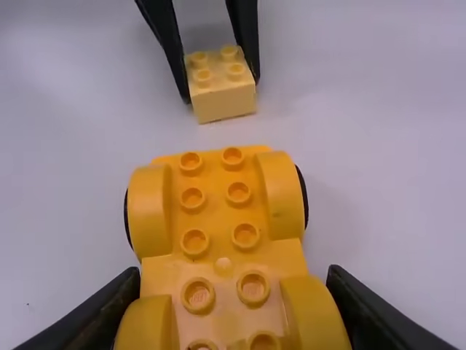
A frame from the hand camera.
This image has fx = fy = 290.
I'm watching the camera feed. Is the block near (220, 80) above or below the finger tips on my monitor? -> above
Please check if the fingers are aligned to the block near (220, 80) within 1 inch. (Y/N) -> N
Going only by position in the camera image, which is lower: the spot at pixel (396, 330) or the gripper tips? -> the spot at pixel (396, 330)
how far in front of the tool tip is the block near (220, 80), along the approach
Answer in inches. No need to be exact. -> 3
